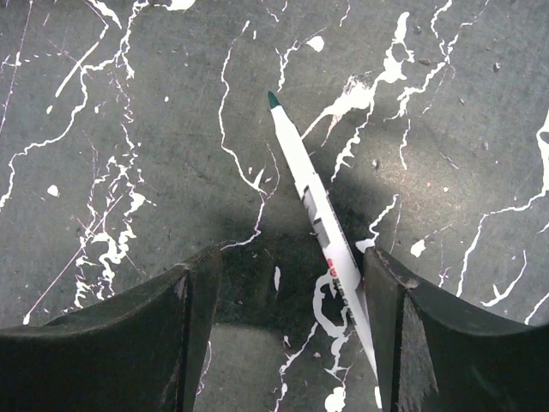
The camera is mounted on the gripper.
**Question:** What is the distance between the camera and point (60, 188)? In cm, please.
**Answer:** Close to 16.6 cm.

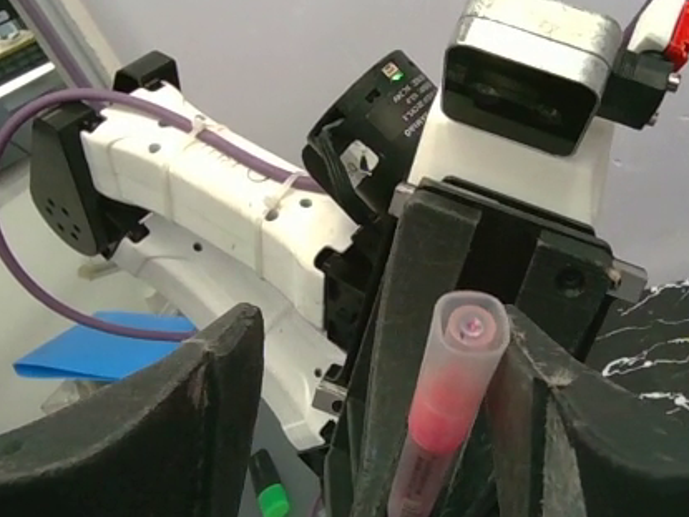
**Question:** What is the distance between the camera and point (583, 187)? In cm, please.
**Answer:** Close to 20.7 cm.

